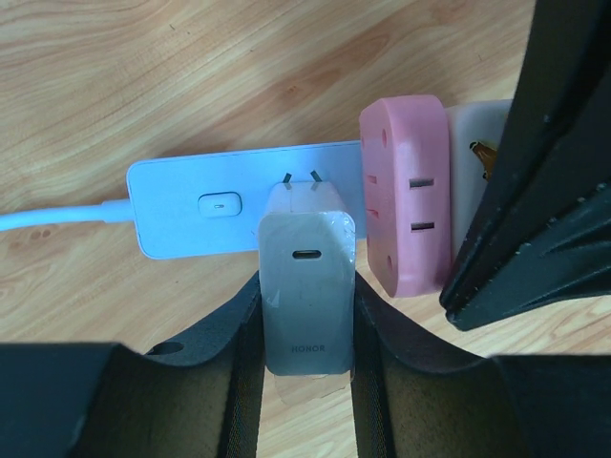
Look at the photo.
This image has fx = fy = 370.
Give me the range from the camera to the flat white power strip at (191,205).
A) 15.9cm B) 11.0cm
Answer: A
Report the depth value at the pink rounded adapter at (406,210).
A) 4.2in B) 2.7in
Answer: A
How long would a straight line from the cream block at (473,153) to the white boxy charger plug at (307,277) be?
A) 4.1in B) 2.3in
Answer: B
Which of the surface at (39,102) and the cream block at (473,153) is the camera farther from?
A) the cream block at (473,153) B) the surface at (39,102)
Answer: B
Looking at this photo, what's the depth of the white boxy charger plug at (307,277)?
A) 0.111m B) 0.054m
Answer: A
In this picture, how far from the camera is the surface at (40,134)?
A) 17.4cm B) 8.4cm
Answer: A
